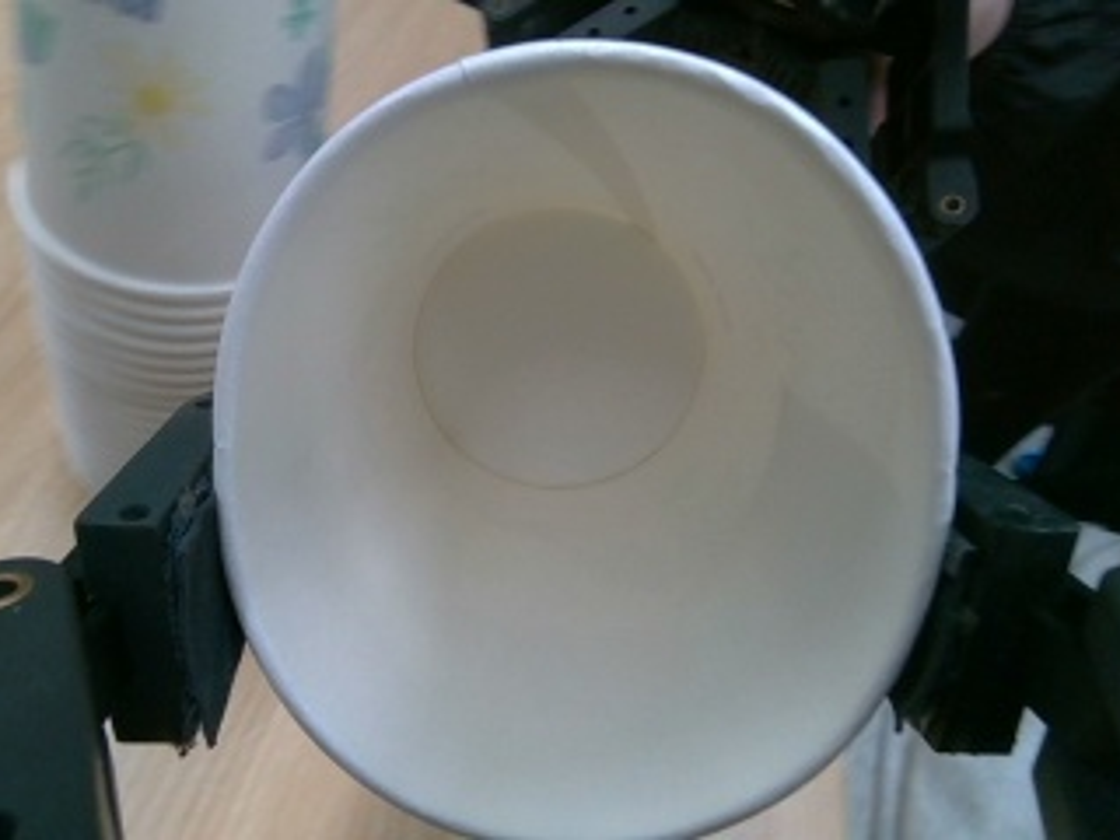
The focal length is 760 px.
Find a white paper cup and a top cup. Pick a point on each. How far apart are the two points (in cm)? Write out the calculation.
White paper cup: pixel (589, 411), depth ≈ 12.2 cm
Top cup: pixel (176, 85), depth ≈ 13.8 cm
Offset across the image ≈ 9.4 cm
Depth offset = 13.8 - 12.2 = 1.6 cm
Straight-line distance = √(offset across the image² + depth offset²) = √(9.4² + 1.6²) = 9.5 cm
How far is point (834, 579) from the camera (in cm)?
8.4
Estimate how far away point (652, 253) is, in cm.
10.5
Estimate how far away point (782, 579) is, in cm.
8.9
